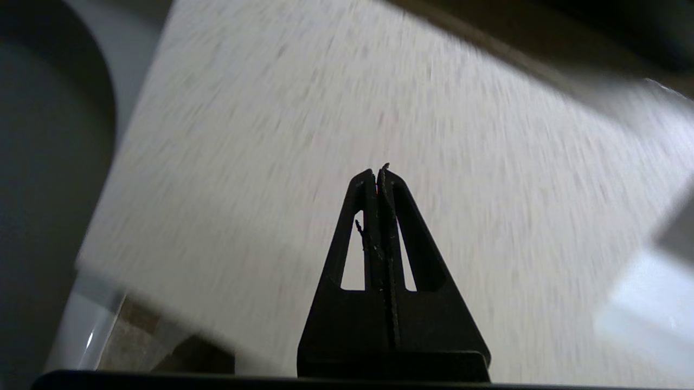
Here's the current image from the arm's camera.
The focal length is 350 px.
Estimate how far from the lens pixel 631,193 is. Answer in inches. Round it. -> Roughly 8 inches from the viewpoint.
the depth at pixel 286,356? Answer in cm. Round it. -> About 24 centimeters from the camera.
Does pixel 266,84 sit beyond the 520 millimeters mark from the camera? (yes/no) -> No.
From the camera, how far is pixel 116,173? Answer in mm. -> Approximately 230 millimeters.
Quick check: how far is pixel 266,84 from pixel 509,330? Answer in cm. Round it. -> About 21 centimeters.
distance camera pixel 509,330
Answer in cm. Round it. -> It's 22 centimeters away.
